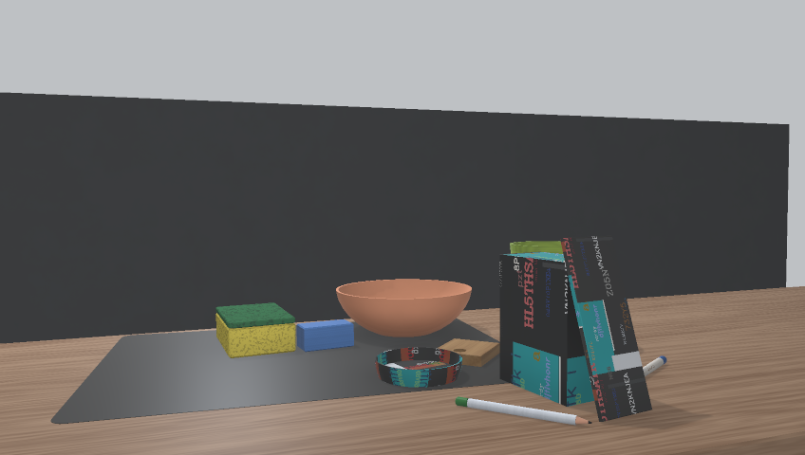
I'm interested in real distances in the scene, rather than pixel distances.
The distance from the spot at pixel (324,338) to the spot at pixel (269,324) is 63 mm.
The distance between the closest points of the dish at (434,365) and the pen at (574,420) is 48 mm.
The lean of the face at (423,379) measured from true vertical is 12 deg.
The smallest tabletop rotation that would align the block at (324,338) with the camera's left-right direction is 26 deg.
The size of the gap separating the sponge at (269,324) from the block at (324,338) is 6 mm.
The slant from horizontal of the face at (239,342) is 90 deg.
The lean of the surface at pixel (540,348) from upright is 0 deg.
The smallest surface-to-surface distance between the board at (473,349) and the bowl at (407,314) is 38 mm.
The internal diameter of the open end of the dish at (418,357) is 81 mm.
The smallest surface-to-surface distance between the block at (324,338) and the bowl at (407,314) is 14 mm.
